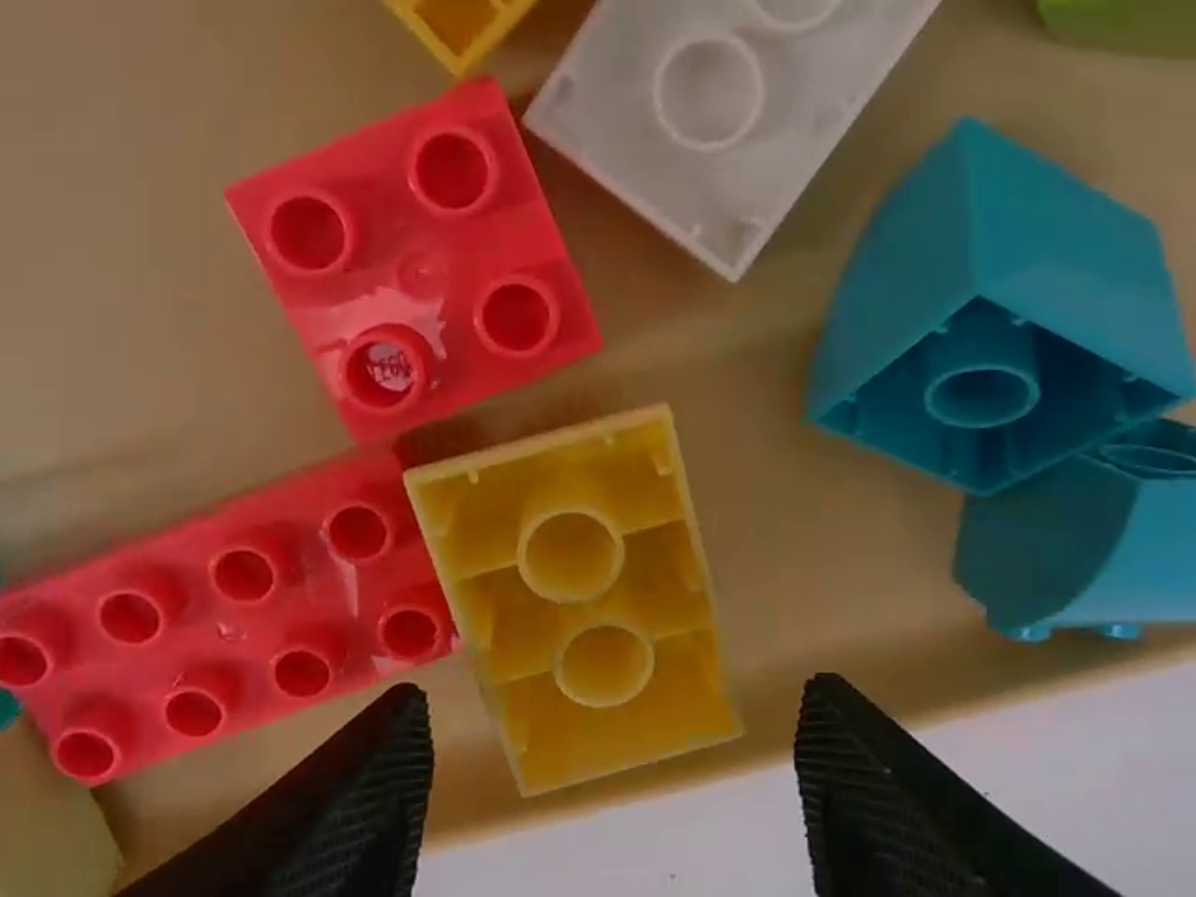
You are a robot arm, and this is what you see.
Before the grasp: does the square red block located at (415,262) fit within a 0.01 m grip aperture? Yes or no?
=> No
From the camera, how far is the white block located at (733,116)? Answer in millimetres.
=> About 87 mm
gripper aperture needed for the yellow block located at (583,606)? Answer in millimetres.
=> About 32 mm
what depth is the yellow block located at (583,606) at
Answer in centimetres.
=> About 9.7 cm
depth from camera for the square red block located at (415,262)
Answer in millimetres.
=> About 82 mm
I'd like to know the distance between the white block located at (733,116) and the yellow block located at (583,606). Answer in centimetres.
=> About 6.4 cm
